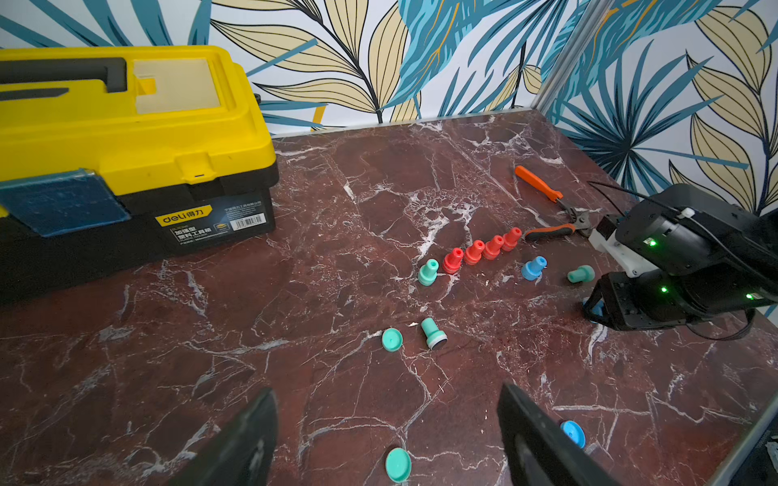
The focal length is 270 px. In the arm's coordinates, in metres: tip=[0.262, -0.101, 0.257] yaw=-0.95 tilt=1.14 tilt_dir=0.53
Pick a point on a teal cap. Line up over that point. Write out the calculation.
Teal cap: pixel (398, 459)
Spot straight below the gripper: (340, 445)
Offset right in the picture ≈ 0.062 m
Offset up in the picture ≈ -0.011 m
Picture right, in the arm's axes = (cos(yaw), sin(yaw)) = (cos(-0.95), sin(-0.95)) = (0.582, -0.813)
Picture up, in the arm's axes = (-sin(yaw), cos(yaw)) = (0.813, 0.582)
Move = offset right · picture right + offset up · picture up = 0.062 · (0.582, -0.813) + (-0.011) · (0.813, 0.582) = (0.027, -0.057) m
New position = tip + move = (0.262, -0.101) + (0.027, -0.057) = (0.289, -0.158) m
Distance to move = √(0.027² + (-0.057)²) = 0.063 m
Lined up before the move (within 0.02 m)? 0.063 ≥ 0.02, so no
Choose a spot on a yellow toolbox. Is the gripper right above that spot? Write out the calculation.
Yellow toolbox: pixel (139, 169)
Spot straight below the gripper: (340, 445)
Offset right in the picture ≈ -0.209 m
Offset up in the picture ≈ 0.179 m
Picture right, in the arm's axes = (cos(yaw), sin(yaw)) = (cos(-0.95), sin(-0.95)) = (0.582, -0.813)
Picture up, in the arm's axes = (-sin(yaw), cos(yaw)) = (0.813, 0.582)
Move = offset right · picture right + offset up · picture up = -0.209 · (0.582, -0.813) + 0.179 · (0.813, 0.582) = (0.024, 0.274) m
New position = tip + move = (0.262, -0.101) + (0.024, 0.274) = (0.286, 0.173) m
Distance to move = √(0.024² + 0.274²) = 0.275 m
Lined up (within 0.02 m)? 0.275 ≥ 0.02, so no
